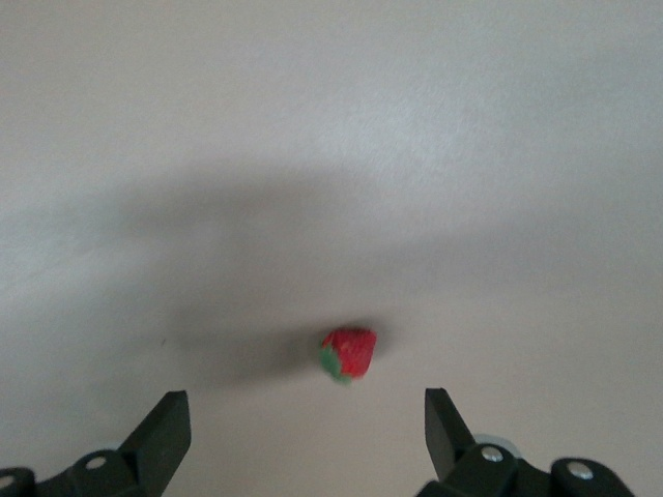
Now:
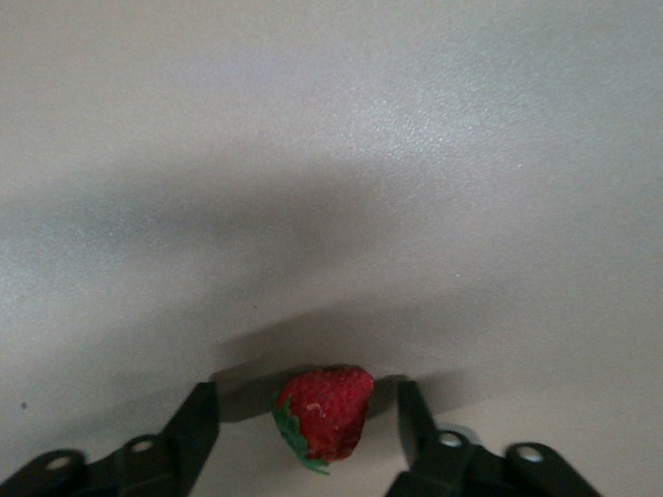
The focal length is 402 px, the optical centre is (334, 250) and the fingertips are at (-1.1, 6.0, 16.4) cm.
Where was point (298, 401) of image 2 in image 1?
[336, 343]
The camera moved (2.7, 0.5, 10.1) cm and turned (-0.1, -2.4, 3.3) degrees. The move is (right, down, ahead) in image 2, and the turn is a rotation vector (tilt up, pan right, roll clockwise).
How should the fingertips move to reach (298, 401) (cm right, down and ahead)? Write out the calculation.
Match in image 1: (336, 343)
Lens distortion: small
Without the rotation = (336, 343) rotated by (0.1, 2.4, -3.3) degrees = (358, 342)
Parallax in x = 358 - 298 = 60 px
Pixels from centre = 358 - 334 = 24 px
Depth = (focal length · move right - pixels from centre · move ahead) / parallax = (402 · 2.7 - 24 · 10.1) / 60 = (1085.4 - 242.4) / 60 = 843 / 60 = 14.1 cm
Right of the camera = (x - centre x) · depth / focal length = (298 - 334) · 14.1 / 402 = -1.3 cm
Down from the camera = (y - centre y) · depth / focal length = (401 - 250) · 14.1 / 402 = 5.3 cm
Offset = (right, down, depth) - fingertips = (-1.3, 5.3, 14.1) - (-1.1, 6.0, 16.4) = (-0.2, -0.7, -2.3) cm
Between the fingers? yes
